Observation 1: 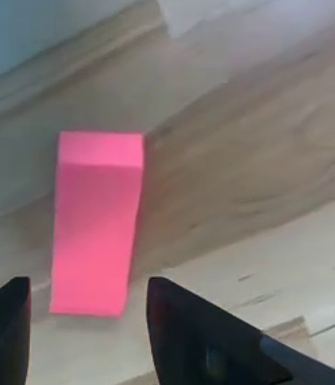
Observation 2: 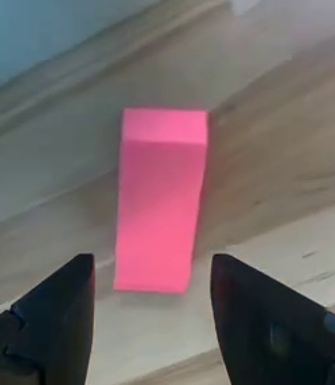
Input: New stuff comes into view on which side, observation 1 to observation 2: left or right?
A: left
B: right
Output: A
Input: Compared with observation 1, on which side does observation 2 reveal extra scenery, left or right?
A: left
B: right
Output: A
